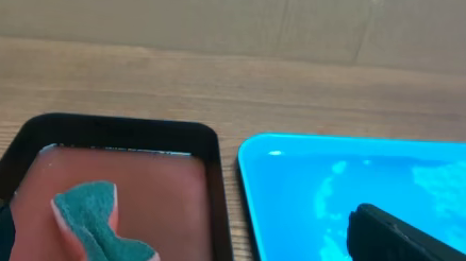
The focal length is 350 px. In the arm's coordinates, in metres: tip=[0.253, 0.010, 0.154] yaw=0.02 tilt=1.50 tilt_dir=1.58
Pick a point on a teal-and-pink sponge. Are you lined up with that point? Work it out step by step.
Teal-and-pink sponge: at (101, 230)
Where the gripper would land, going straight down: below the picture
Error right in the picture ≈ -0.044 m
Error up in the picture ≈ 0.099 m
Picture right, in the arm's axes = (cos(yaw), sin(yaw)) = (cos(0.02), sin(0.02)) = (1.000, 0.020)
Picture up, in the arm's axes = (-sin(yaw), cos(yaw)) = (-0.020, 1.000)
Move = error right × picture right + error up × picture up = -0.044 × (1.000, 0.020) + 0.099 × (-0.020, 1.000) = (-0.046, 0.098) m
Goal = tip + move = (0.253, 0.010) + (-0.046, 0.098) = (0.207, 0.108) m
Distance to move = √((-0.046)² + 0.098²) = 0.108 m
Lined up (within 0.02 m)? 0.108 ≥ 0.02, so no
